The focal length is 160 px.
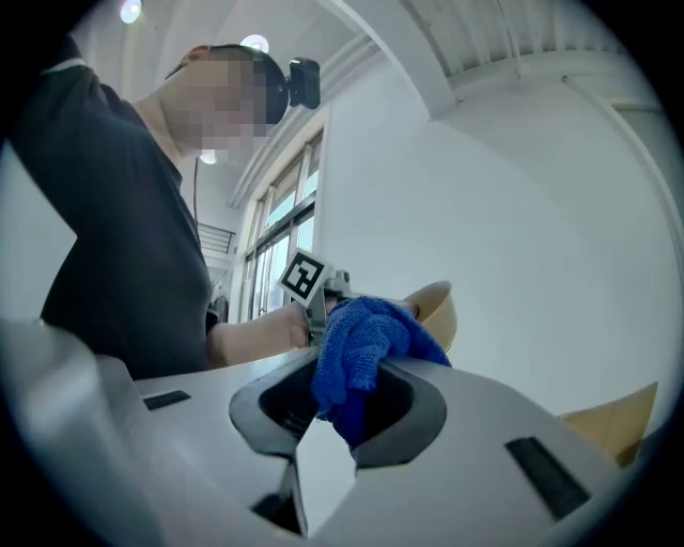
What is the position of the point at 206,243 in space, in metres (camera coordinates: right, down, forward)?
(-3.532, -0.724, 3.451)

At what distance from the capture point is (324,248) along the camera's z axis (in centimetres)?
123.1

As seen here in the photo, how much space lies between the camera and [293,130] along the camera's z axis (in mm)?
2380

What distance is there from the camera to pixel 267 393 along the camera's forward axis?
54 millimetres

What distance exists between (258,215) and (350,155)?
338.2 centimetres

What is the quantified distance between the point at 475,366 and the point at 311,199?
7.179ft

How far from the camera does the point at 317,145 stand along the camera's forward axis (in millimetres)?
2576

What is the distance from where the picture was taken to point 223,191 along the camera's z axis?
3.624m

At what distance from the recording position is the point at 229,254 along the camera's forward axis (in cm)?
394.7

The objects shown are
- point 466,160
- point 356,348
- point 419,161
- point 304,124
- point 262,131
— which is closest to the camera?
point 356,348

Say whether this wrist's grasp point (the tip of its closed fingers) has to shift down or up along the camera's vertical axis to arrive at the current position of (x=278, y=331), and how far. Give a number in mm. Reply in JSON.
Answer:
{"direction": "down", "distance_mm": 47}

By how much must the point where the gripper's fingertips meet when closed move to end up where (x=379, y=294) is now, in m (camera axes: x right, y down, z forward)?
(0.207, 0.072, 0.731)

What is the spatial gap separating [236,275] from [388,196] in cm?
395.8

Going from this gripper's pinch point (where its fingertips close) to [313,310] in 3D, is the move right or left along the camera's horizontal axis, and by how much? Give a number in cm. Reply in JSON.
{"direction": "left", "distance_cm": 3.1}

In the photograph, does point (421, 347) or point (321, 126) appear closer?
point (421, 347)

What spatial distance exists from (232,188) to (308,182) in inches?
120.40

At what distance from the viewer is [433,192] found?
2.340 feet

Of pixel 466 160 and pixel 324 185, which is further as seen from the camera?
pixel 324 185

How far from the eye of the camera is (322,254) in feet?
4.045

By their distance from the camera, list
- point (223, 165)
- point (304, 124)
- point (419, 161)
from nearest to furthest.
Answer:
1. point (419, 161)
2. point (304, 124)
3. point (223, 165)

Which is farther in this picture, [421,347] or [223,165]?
[223,165]

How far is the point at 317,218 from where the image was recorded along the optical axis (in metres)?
1.371

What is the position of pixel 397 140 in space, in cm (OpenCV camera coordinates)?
(38.3, -91.2, 91.4)

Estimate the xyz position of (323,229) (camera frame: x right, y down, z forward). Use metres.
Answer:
(-0.155, -0.341, 1.289)

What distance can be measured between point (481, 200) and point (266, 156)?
154.22 inches

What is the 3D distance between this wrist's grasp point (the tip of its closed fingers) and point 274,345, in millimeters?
188

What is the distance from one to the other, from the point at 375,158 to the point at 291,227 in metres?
1.615
